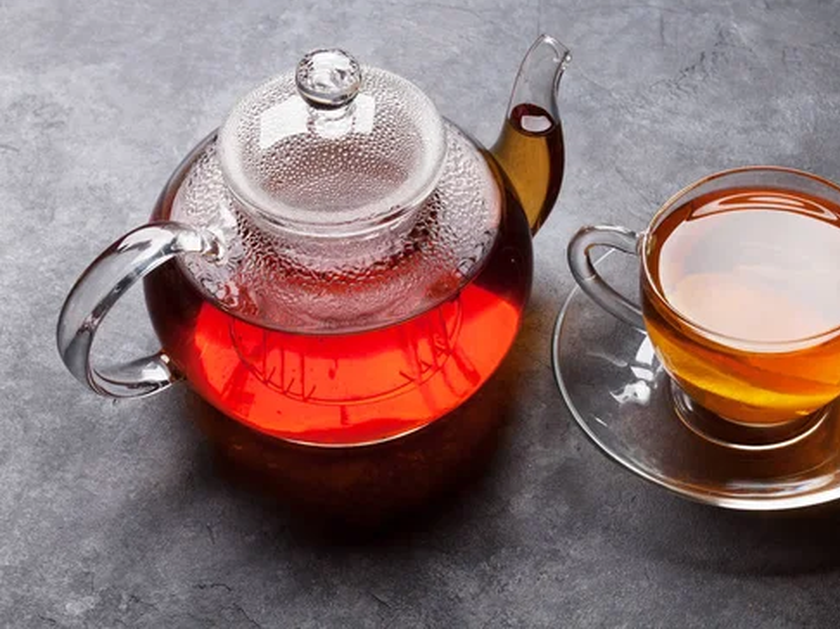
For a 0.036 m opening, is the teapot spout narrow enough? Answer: Yes
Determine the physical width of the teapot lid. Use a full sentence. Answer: The true width of the teapot lid is 0.073 m.
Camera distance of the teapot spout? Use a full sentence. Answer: From where the picture was taken, the teapot spout is about 0.847 m away.
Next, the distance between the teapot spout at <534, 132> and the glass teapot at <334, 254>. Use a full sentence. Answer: The direct distance between the teapot spout at <534, 132> and the glass teapot at <334, 254> works out to 0.103 m.
